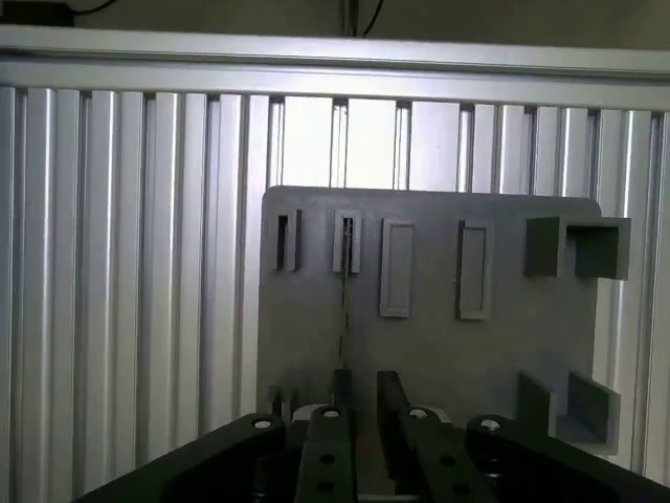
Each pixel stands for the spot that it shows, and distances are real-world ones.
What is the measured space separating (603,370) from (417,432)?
22.7 cm

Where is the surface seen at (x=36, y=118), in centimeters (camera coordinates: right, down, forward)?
(-18.8, -8.6, 25.6)

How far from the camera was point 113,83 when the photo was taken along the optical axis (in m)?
0.257

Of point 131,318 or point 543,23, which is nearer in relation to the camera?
point 131,318

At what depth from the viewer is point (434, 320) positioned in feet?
0.820

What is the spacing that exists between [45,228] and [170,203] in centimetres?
8.1

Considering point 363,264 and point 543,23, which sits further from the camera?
point 543,23

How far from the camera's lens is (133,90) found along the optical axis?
25.7 cm

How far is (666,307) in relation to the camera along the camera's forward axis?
0.855 ft

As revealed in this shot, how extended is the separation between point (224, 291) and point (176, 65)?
0.147m

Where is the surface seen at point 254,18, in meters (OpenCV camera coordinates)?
(-0.219, -0.657, 1.128)

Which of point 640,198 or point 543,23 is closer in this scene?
point 640,198

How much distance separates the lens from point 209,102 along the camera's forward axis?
0.857 feet

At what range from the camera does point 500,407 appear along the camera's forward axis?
0.825ft

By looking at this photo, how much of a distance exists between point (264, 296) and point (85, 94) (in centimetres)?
17.2

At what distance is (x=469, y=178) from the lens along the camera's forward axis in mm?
260

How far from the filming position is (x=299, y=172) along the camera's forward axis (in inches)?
10.15

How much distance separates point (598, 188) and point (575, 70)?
0.075 m

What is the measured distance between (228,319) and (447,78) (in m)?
0.205

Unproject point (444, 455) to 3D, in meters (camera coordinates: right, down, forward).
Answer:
(0.023, 0.041, 0.085)

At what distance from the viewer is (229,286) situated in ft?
0.848
